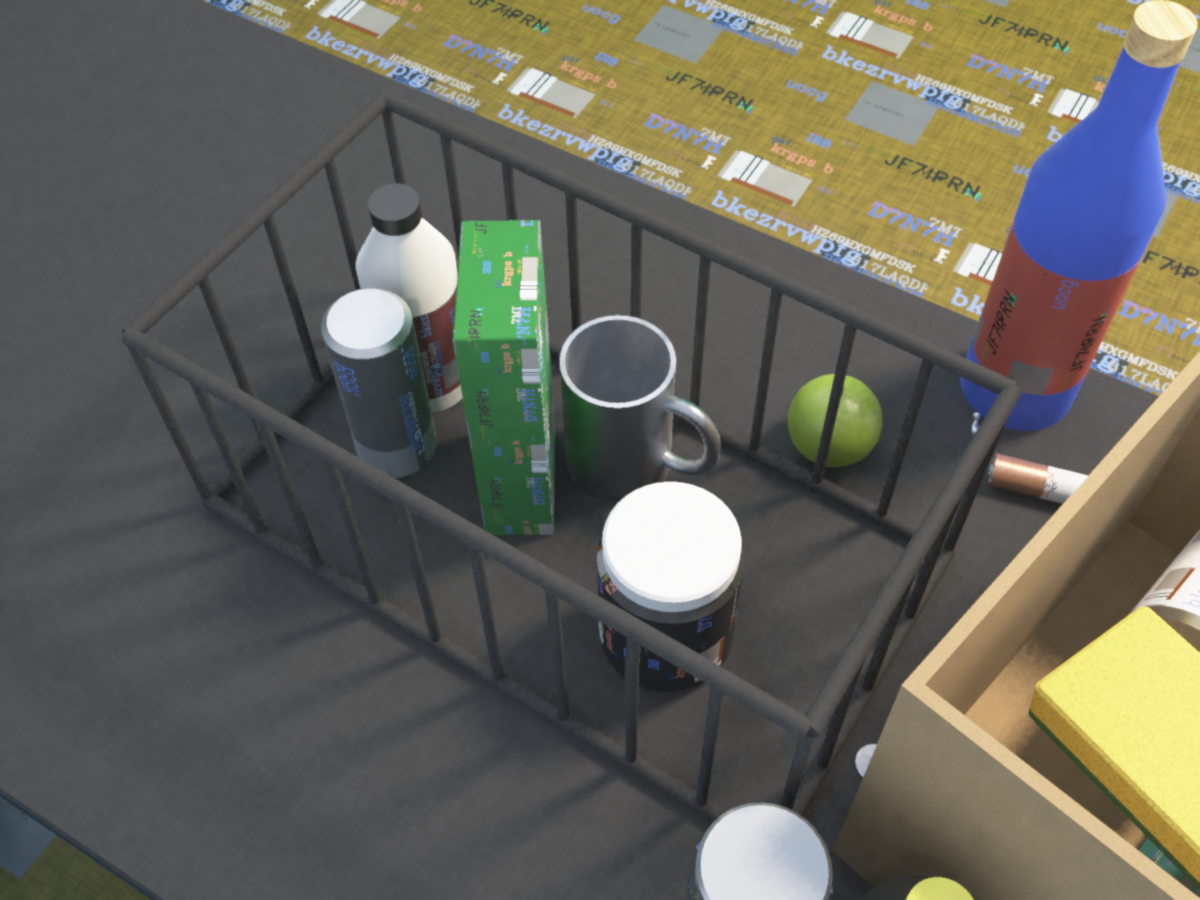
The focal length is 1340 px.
Along the camera's viewing axis, the box seen at (506, 373) is 71.0 cm out.
Seen from the camera, the jar seen at (671, 577) lies at a depth of 70.2 cm.
Between the spot at (633, 27) and the spot at (465, 245), the lens is nearest to the spot at (465, 245).
Measured in 3D, the distance from the mug seen at (630, 431) to the jar seen at (671, 577) is 12.6 cm.
The 3D distance between the battery seen at (1033, 478) and the box seen at (506, 373) comes to 35.6 cm.
